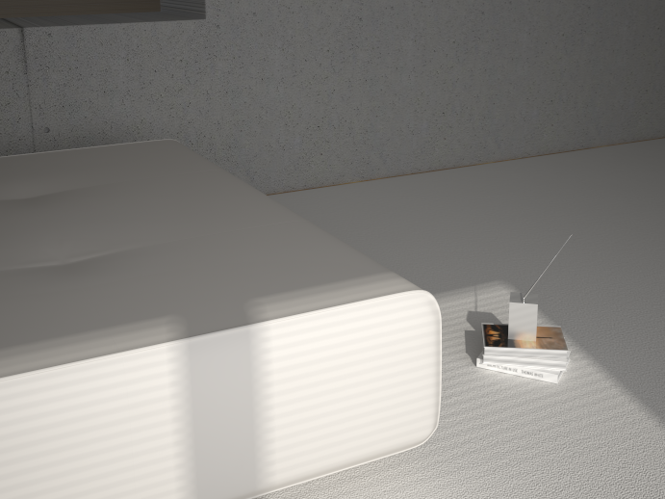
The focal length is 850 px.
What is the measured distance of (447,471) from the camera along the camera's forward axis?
7.57 ft

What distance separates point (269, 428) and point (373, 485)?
406mm

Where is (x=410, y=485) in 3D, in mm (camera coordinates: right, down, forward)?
(200, 601, 2253)

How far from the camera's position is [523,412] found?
8.48 ft

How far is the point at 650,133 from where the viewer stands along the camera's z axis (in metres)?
6.18

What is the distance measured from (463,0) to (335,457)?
12.2 ft

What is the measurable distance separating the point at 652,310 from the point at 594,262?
0.53 metres

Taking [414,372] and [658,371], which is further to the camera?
[658,371]

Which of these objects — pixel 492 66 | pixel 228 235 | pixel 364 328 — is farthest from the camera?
pixel 492 66

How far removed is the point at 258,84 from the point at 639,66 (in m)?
2.91

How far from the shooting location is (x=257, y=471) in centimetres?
202

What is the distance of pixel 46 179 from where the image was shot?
3213 millimetres

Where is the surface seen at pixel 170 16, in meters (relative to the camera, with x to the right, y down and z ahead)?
(-0.91, -1.30, 4.66)

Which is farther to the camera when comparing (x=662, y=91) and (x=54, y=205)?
(x=662, y=91)

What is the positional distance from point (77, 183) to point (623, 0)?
164 inches

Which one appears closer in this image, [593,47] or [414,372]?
[414,372]

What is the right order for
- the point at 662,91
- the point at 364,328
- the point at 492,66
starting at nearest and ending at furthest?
the point at 364,328, the point at 492,66, the point at 662,91

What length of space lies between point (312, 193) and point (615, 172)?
191cm

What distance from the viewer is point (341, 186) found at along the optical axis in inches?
199

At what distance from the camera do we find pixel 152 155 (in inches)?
141

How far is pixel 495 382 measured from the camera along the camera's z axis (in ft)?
9.05

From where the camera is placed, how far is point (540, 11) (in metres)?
5.42

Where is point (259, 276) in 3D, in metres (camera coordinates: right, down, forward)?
(-0.19, 0.07, 2.22)
